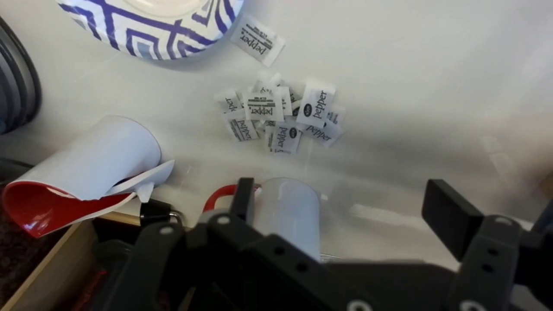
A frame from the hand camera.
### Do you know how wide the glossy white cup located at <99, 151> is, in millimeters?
67

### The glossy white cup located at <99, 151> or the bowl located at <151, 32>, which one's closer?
bowl

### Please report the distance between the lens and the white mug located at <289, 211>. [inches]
11.6

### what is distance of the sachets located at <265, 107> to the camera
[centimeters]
28.1

